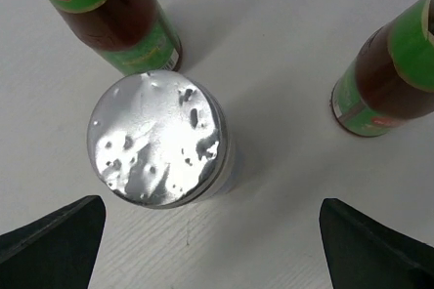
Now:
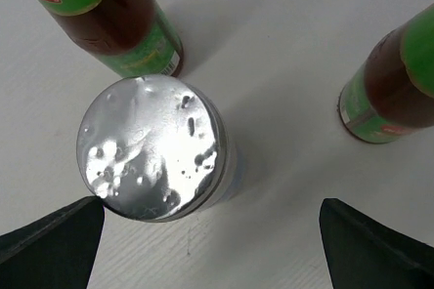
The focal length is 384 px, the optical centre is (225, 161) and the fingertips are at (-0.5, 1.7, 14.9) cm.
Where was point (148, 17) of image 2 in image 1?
[149, 15]
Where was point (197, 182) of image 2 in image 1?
[201, 169]
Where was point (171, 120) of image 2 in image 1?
[175, 112]
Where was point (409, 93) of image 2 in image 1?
[396, 85]
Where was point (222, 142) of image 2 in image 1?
[223, 131]
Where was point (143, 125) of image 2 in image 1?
[149, 117]
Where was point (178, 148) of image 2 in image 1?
[182, 138]
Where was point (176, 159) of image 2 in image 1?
[180, 148]
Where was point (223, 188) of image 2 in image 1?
[223, 179]
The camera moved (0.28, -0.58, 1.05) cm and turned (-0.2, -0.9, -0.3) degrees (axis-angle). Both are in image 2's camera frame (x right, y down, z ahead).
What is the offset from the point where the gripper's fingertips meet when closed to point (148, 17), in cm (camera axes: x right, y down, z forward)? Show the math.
In image 1: (149, 15)
Lens distortion: small
With the camera's turn undone = (149, 15) rotated by (0.2, 0.9, 0.3) degrees = (156, 14)
Disparity in x = 156 - 148 = 8 px, too small to triangulate
Depth ≈ 20.9 cm
Right of the camera = (x - centre x) · depth / focal length = (148 - 225) · 20.9 / 384 = -4.2 cm
Down from the camera = (y - centre y) · depth / focal length = (17 - 161) · 20.9 / 384 = -7.8 cm
From the fingertips = (right, down, depth) - fingertips = (-4.2, -7.8, 20.9) - (-0.5, 1.7, 14.9) = (-3.7, -9.5, 6.0) cm
Would closing now pinch that exact spot? no
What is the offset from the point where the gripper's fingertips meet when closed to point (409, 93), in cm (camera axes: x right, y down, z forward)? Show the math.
In image 1: (396, 85)
Lens distortion: small
With the camera's turn undone = (396, 85) rotated by (0.2, 0.9, 0.3) degrees = (404, 84)
Disparity in y = 84 - 93 = -9 px, too small to triangulate
Depth ≈ 16.3 cm
Right of the camera = (x - centre x) · depth / focal length = (409 - 225) · 16.3 / 384 = 7.8 cm
Down from the camera = (y - centre y) · depth / focal length = (93 - 161) · 16.3 / 384 = -2.9 cm
From the fingertips = (right, down, depth) - fingertips = (7.8, -2.9, 16.3) - (-0.5, 1.7, 14.9) = (8.3, -4.6, 1.4) cm
Would closing now pinch that exact spot? no
